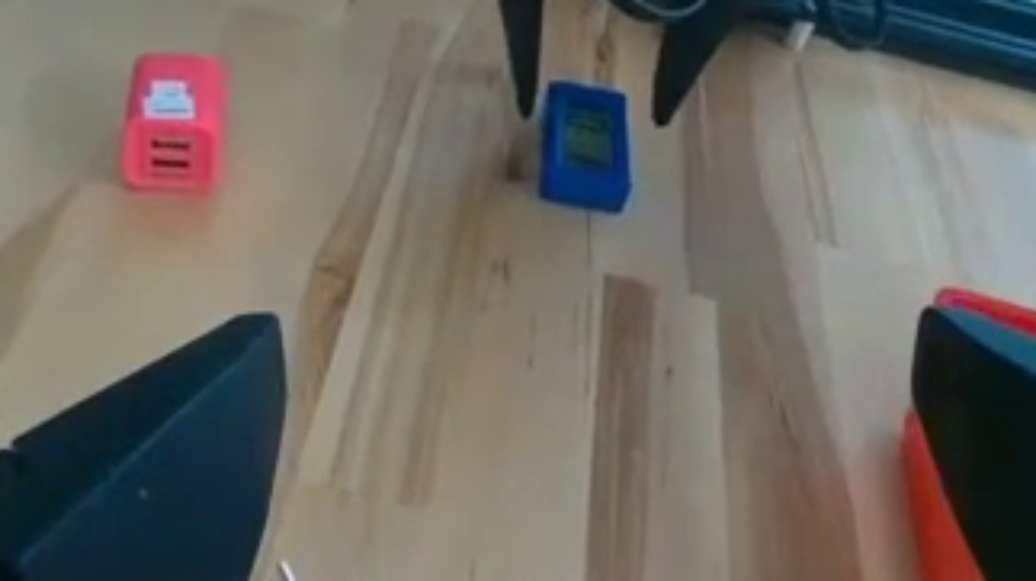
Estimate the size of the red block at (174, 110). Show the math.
Real size ≈ 4.9 cm
Endpoints: (167, 191), (180, 57)
Size in pixels = √((180 - 167)² + (191 - 57)²) = 135 px
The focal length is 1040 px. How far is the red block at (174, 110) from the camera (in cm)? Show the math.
Depth = focal length · real size / size in pixels = 1040 · 4.9 / 135 = 37.7 cm
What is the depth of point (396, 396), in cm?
33.5
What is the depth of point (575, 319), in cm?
37.8
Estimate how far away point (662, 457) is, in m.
0.34
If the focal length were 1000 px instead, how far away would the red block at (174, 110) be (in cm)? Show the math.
Depth = focal length · real size / size in pixels = 1000 · 4.9 / 135 = 36.3 cm
